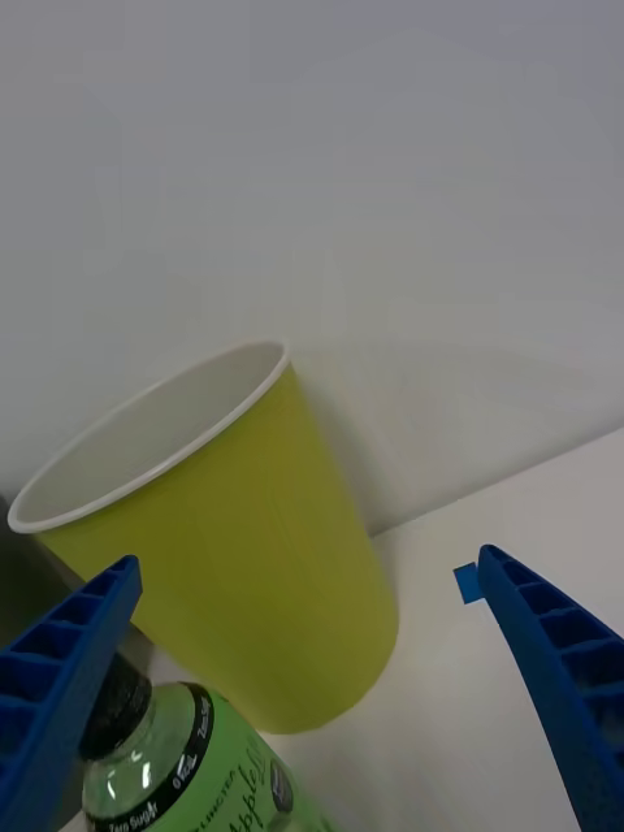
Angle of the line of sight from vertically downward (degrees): 68 degrees
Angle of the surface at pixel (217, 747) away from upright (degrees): 23 degrees
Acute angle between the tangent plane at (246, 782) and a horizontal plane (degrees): 88 degrees
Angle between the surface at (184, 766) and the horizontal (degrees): 48 degrees
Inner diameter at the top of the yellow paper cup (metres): 0.19m
